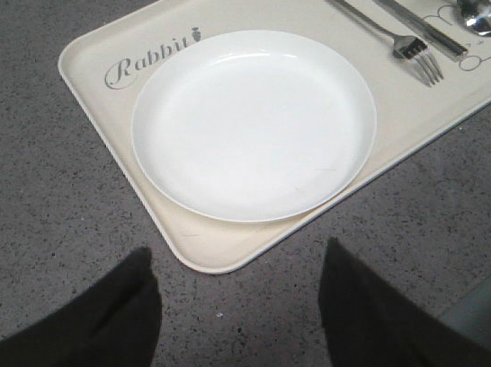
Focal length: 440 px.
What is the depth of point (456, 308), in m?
0.271
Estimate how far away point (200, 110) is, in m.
0.362
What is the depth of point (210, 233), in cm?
30.5
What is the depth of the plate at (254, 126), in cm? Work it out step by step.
Physical size ≈ 18.2 cm
Opposite edges: (132, 126), (375, 126)
Apparent size = 375 - 132 = 243 px
Distance from the camera = focal length · physical size / apparent size = 440 · 18.2 / 243 = 33.0 cm
